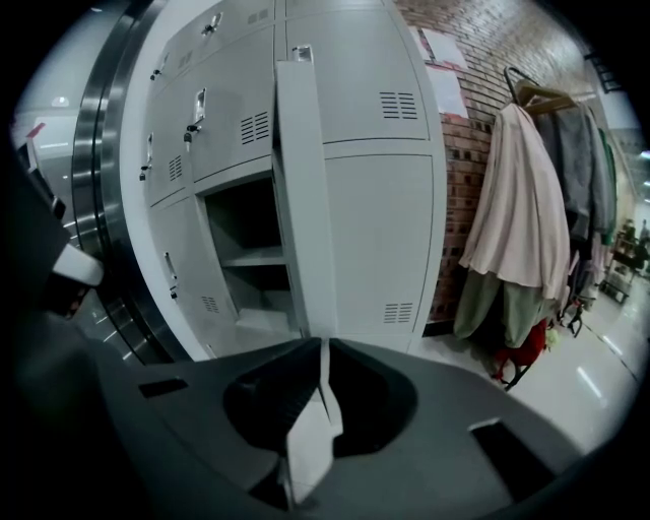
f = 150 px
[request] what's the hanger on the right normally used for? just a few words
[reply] hanging up clothes
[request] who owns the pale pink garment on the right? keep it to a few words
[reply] can't tell from the photo
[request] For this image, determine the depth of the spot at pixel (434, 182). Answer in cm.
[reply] approximately 23.2 cm
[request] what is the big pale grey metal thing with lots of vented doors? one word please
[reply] locker
